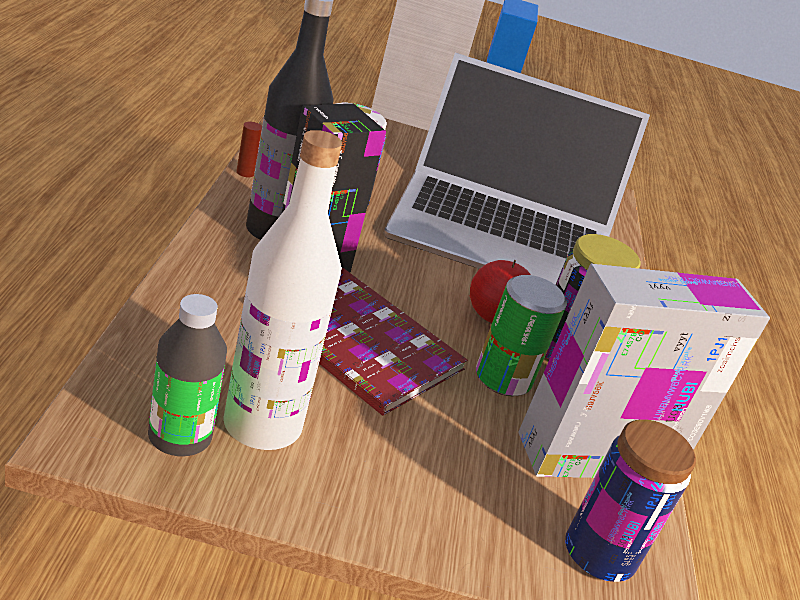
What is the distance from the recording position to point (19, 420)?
5.844ft

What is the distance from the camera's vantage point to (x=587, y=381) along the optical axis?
833 mm

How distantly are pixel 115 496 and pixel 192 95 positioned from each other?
2.602 metres

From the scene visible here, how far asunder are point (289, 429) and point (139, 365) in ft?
0.566

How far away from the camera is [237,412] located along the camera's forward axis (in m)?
0.829

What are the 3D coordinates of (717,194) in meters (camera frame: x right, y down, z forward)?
(1.247, -0.414, 3.576)

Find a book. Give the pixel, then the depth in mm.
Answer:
(382,349), 986 mm

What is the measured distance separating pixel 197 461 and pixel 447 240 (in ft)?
1.720

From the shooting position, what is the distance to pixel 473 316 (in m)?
1.106

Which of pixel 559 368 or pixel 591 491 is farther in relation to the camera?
pixel 559 368

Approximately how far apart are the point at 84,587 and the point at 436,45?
2.055 metres

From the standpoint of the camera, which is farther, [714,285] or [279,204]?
[279,204]

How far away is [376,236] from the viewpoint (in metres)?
1.206

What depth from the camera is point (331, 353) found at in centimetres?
95.9

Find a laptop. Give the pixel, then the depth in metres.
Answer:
(516, 170), 1.360 metres

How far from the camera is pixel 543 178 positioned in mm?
1358

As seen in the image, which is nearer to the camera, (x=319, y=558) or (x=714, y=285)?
(x=319, y=558)

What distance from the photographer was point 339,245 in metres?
1.080

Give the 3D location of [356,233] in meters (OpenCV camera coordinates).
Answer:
(-0.052, -0.079, 1.084)
